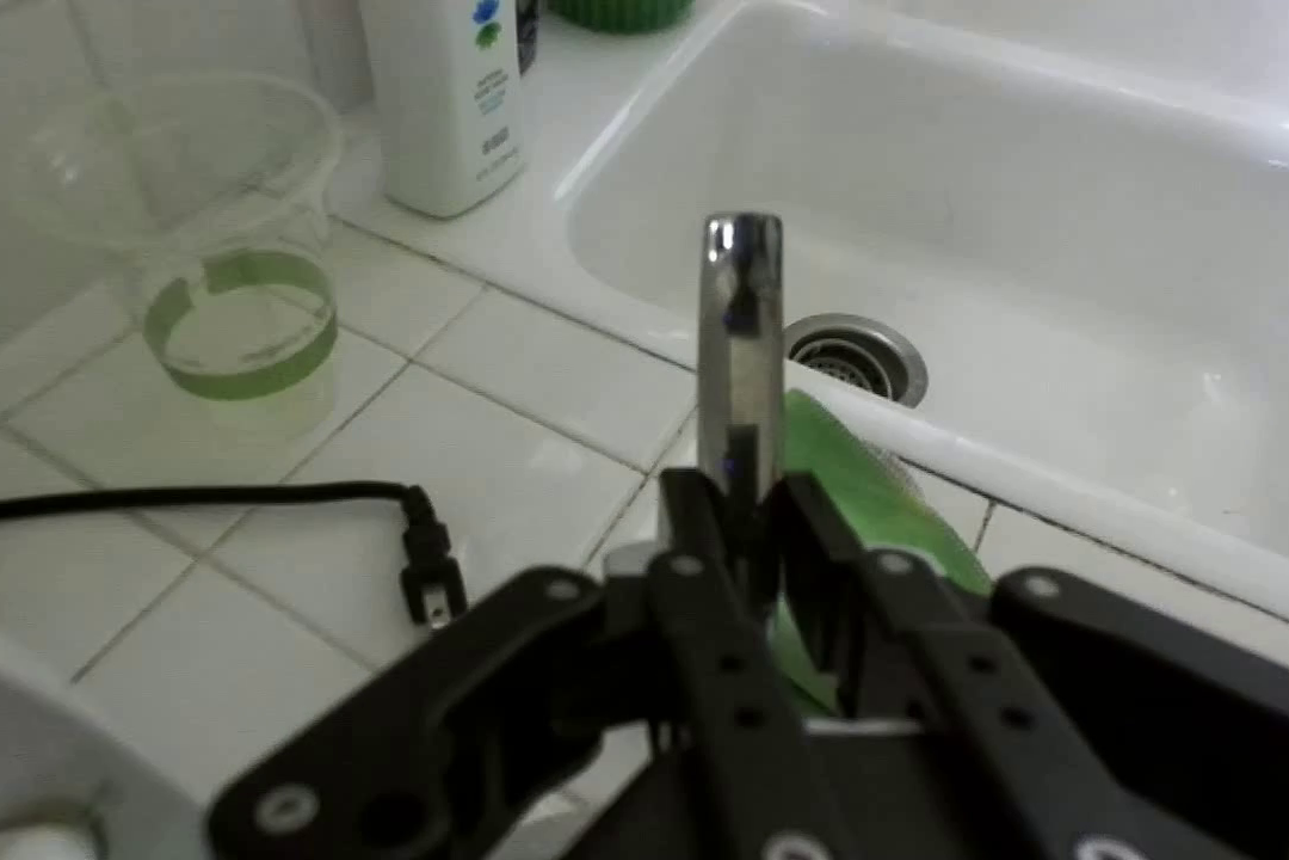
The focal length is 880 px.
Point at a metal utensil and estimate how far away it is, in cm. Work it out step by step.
Location: (740, 335)
Edge pixels: (741, 213), (741, 508)
Apparent span = 508 − 213 = 295 px
True span ≈ 5.5 cm
Depth = focal length × true span ÷ apparent span = 880 × 5.5 ÷ 295 = 16.4 cm
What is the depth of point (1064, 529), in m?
0.314
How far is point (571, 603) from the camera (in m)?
0.117
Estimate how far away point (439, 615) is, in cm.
27.3
